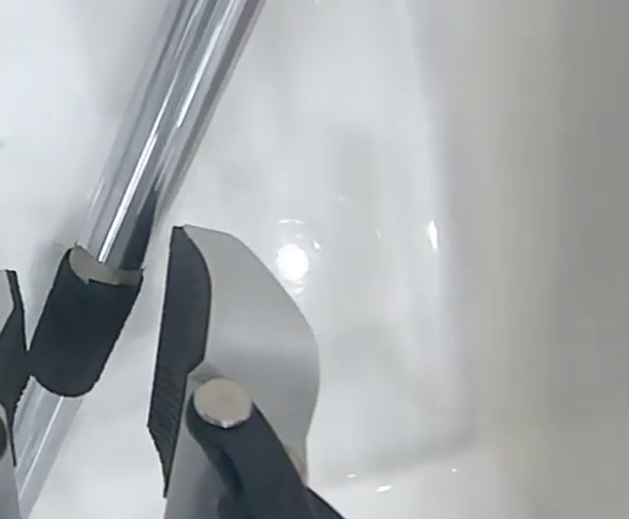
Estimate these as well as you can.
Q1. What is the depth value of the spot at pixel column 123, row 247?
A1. 0.125 m

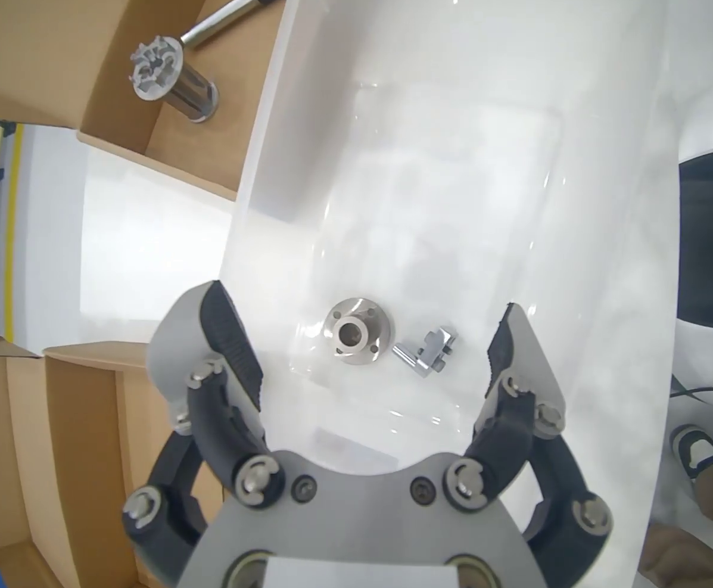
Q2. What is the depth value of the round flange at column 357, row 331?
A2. 0.238 m

